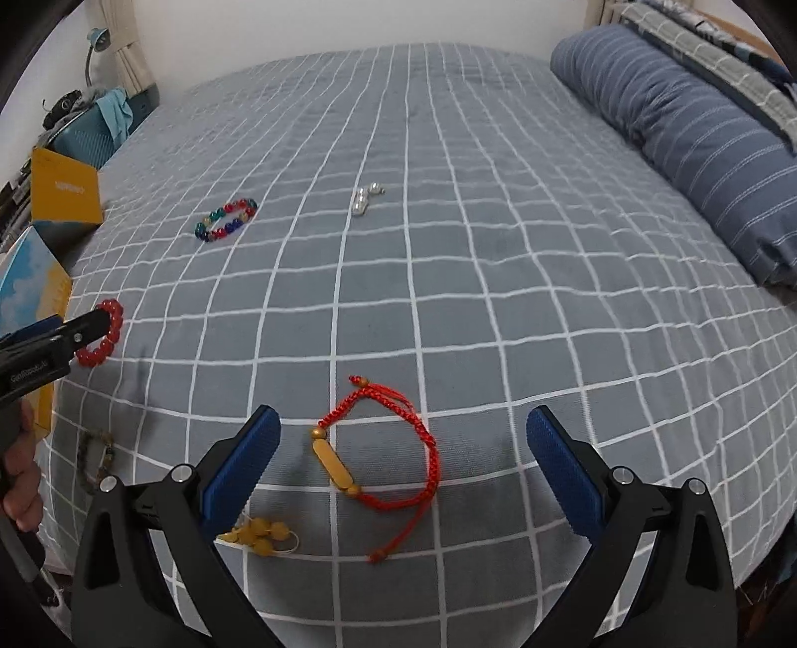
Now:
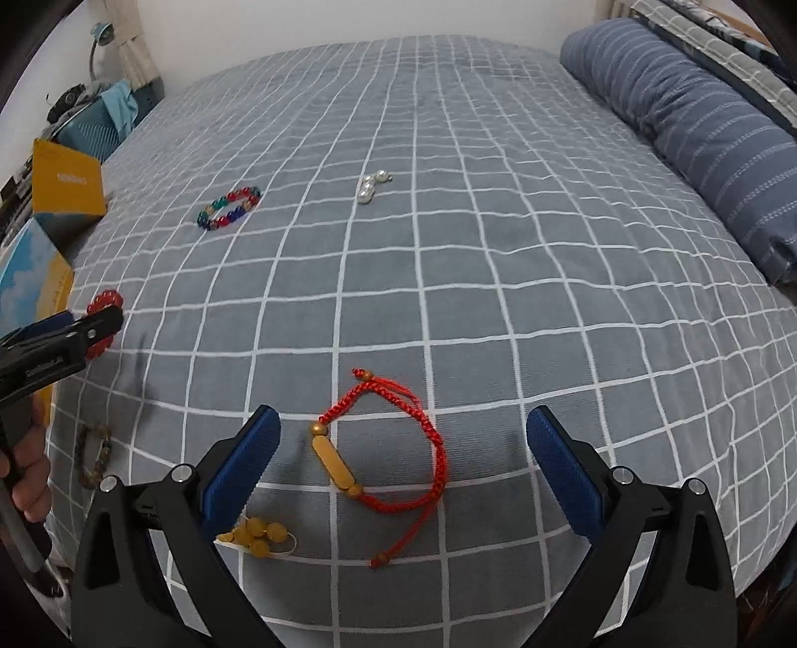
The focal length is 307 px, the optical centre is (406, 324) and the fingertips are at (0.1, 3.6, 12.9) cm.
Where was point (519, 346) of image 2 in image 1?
[506, 352]
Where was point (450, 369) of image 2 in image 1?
[441, 375]
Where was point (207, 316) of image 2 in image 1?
[208, 326]
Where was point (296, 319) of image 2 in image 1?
[295, 329]
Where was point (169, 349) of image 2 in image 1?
[170, 358]
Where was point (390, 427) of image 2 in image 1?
[385, 430]
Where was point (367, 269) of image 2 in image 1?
[362, 280]
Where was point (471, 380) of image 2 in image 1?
[462, 385]
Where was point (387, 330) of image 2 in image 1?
[381, 339]
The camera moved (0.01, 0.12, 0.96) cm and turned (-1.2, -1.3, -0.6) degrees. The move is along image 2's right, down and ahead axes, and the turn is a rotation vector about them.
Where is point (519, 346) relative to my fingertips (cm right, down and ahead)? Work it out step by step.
Same point in image 1: (506, 352)
Lens distortion: small
With the camera's turn undone = (506, 352) rotated by (1.2, 1.3, 0.6) degrees = (513, 347)
Disparity in x = 513 - 519 = -6 px, too small to triangulate
Depth by eye ≈ 16.2 cm
Right of the camera ≈ 6.2 cm
Down from the camera ≈ 1.2 cm
From the fingertips = (right, down, depth) - fingertips = (6.2, 1.2, 16.2) - (0.1, 3.6, 12.9) = (6.1, -2.4, 3.3) cm
Between the fingers? no
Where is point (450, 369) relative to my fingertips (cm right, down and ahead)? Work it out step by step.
Same point in image 1: (441, 375)
Lens distortion: small
With the camera's turn undone = (441, 375) rotated by (1.2, 1.3, 0.6) degrees = (447, 369)
Disparity in x = 447 - 450 = -3 px, too small to triangulate
Depth by eye ≈ 15.6 cm
Right of the camera = (x - centre x) × depth / focal length = (450 - 406) × 15.6 / 307 = 2.2 cm
Down from the camera = (y - centre y) × depth / focal length = (369 - 324) × 15.6 / 307 = 2.3 cm
From the fingertips = (right, down, depth) - fingertips = (2.2, 2.3, 15.6) - (0.1, 3.6, 12.9) = (2.1, -1.3, 2.7) cm
Between the fingers? no
